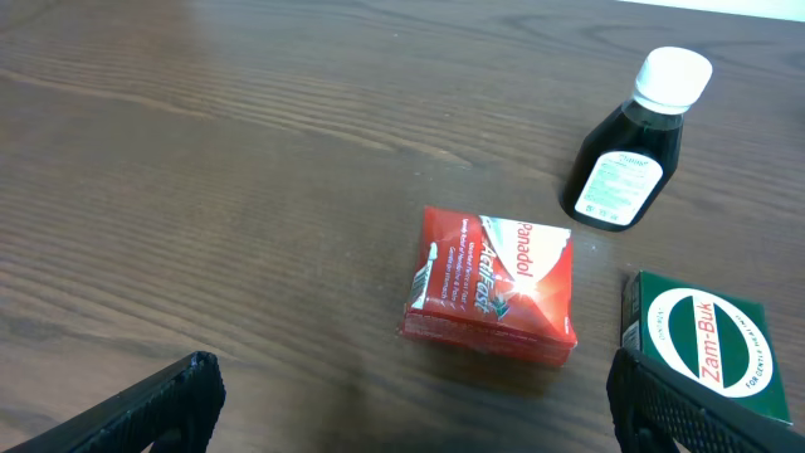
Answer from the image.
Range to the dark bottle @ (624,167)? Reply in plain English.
23.2 centimeters, roughly.
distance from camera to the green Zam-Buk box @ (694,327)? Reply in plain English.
The camera is 20.0 centimeters from the green Zam-Buk box @ (694,327).
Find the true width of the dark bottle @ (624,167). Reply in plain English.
4.6 centimeters, roughly.
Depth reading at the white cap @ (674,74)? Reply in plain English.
Maybe 19.6 centimeters.
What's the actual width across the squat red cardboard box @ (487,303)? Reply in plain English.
Approximately 8.0 centimeters.
